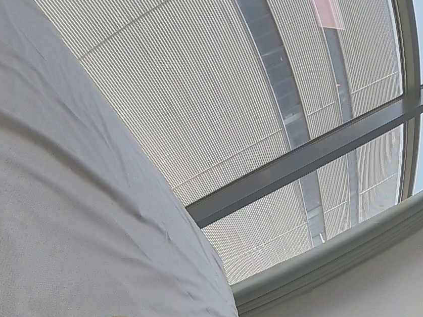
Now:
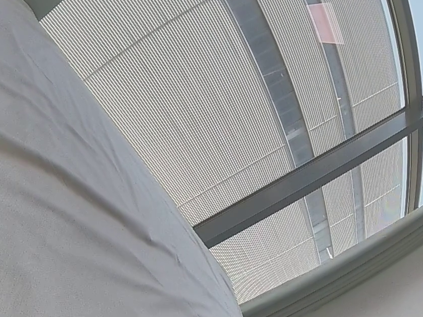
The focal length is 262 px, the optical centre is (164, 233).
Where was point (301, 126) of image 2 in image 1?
[299, 111]
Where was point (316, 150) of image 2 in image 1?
[312, 134]
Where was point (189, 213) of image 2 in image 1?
[183, 194]
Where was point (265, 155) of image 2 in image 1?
[261, 139]
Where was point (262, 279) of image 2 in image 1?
[253, 261]
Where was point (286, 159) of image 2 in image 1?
[283, 143]
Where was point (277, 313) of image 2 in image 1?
[267, 294]
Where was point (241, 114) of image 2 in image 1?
[236, 94]
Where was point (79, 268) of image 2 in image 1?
[66, 238]
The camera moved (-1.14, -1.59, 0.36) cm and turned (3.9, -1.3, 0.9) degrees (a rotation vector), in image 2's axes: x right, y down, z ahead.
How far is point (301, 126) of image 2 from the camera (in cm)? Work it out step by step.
Match in image 1: (299, 111)
Lens distortion: too large to triangulate
Depth by eye ≈ 126.8 cm
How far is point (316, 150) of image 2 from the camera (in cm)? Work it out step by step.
Match in image 1: (312, 134)
Lens distortion: too large to triangulate
Depth by eye ≈ 136.8 cm
